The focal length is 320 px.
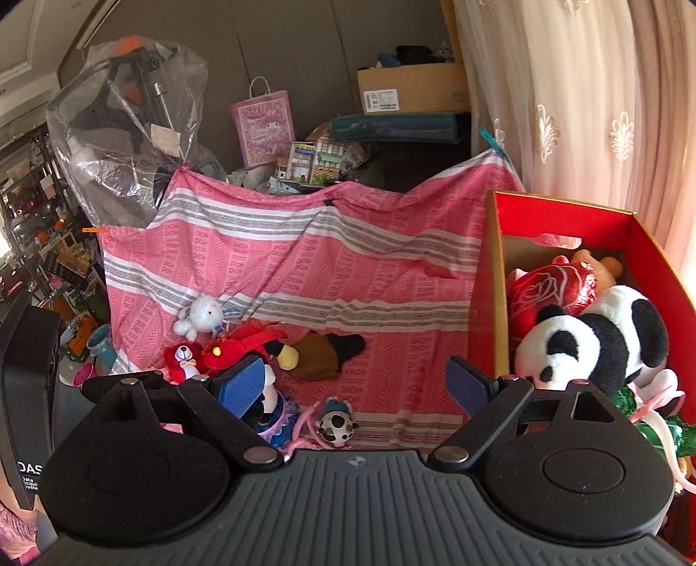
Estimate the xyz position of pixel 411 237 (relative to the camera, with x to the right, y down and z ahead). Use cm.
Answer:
(12.1, -9.8, 72.5)

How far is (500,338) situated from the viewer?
24.2 centimetres

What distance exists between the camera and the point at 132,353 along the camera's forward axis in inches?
24.39

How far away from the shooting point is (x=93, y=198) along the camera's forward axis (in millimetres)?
614

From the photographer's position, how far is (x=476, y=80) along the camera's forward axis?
0.507 m

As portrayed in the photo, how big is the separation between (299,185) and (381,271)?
0.363 m

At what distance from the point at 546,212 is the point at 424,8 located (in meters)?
0.822

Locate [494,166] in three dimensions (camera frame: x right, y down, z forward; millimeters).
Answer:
(264, -221, 564)

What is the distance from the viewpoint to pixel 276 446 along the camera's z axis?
443mm

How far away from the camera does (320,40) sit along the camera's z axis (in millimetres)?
930

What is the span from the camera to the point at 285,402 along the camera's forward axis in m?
0.494

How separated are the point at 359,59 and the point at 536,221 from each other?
88.3 cm

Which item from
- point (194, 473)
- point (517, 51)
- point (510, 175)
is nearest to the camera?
point (194, 473)

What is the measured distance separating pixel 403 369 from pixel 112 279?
0.766 m

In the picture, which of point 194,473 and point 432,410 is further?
point 432,410

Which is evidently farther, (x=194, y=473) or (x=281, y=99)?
(x=281, y=99)

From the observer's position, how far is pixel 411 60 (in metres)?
0.682

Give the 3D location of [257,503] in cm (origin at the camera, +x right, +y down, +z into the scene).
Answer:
(-1.6, 3.6, 4.2)

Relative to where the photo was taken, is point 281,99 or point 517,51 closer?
point 517,51

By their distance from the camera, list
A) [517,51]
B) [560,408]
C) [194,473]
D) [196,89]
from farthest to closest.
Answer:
[196,89]
[517,51]
[560,408]
[194,473]

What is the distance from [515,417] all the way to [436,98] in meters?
0.727

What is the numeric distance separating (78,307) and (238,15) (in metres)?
2.561

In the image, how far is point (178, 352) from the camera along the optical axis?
0.573m
